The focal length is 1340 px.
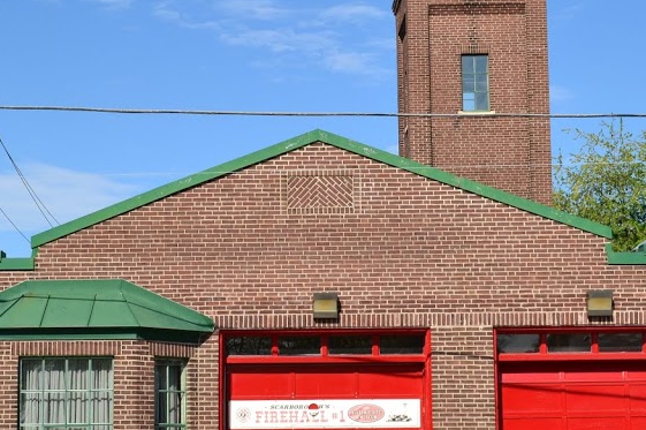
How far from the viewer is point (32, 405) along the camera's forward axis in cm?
1999

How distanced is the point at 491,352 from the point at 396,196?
285 cm

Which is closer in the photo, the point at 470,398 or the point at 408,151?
the point at 470,398

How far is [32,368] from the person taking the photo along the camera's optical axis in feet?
65.8

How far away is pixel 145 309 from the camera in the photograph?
20351 millimetres

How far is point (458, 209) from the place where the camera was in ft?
70.0

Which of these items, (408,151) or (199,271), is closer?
(199,271)

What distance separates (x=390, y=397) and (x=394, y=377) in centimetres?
31

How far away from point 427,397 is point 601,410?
2806 millimetres

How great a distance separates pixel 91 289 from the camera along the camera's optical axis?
68.2 feet

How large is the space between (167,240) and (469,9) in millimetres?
20588

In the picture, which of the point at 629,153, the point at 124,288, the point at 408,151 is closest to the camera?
the point at 124,288

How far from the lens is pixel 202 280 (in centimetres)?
2101

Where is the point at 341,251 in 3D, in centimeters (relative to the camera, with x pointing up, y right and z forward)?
(-58, 29, 2119)

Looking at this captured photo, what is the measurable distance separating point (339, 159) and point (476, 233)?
8.11ft

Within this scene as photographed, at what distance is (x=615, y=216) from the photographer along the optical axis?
56095 mm

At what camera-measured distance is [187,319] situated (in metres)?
20.6

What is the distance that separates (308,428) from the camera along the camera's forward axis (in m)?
21.1

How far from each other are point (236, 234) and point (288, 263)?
0.94 m

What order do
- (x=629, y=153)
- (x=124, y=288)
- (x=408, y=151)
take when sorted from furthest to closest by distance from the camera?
(x=629, y=153) > (x=408, y=151) > (x=124, y=288)

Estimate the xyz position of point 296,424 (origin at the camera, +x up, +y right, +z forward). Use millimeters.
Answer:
(-3308, -419, 21107)

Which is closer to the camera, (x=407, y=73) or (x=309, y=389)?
(x=309, y=389)

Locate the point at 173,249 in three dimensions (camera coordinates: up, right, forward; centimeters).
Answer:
(-55, -237, 2110)
